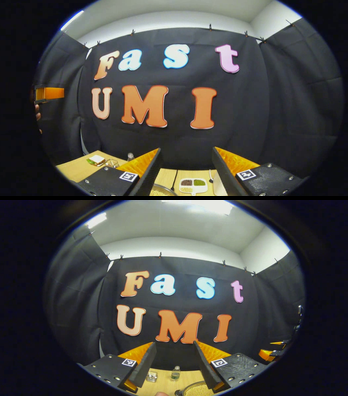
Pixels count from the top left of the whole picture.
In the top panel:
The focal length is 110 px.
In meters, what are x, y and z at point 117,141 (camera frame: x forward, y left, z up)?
(0.687, 0.460, -0.379)

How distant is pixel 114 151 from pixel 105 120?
1.000 ft

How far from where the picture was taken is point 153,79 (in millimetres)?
681

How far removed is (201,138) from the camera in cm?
60.1

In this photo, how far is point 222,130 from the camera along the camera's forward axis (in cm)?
58.7

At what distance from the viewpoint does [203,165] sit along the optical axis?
0.579 metres

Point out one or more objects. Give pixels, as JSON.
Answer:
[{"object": "divided dish", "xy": [192, 185]}]

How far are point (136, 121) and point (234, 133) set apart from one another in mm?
670

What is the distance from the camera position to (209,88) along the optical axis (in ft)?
2.023

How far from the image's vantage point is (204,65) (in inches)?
25.02

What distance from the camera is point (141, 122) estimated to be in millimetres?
661

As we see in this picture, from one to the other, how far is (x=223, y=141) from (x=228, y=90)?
379 mm

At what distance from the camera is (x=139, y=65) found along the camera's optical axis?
711 mm

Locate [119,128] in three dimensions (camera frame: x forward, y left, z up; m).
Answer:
(0.690, 0.416, -0.255)

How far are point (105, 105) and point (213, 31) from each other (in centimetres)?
111.0
